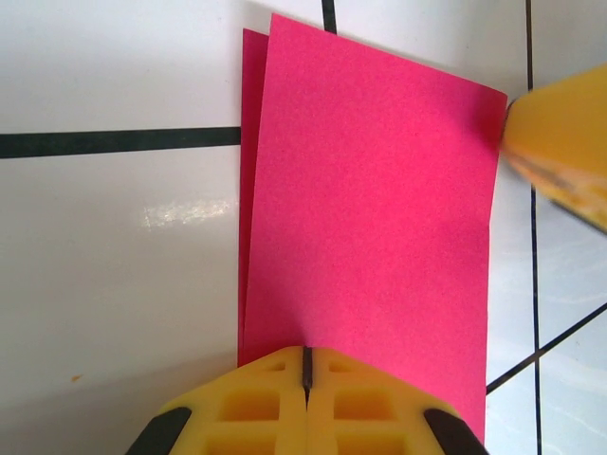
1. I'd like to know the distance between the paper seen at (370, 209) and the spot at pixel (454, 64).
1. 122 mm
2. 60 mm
2.
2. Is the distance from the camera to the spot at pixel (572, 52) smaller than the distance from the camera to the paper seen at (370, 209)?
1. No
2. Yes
1.
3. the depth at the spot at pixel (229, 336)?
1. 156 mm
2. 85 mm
2.
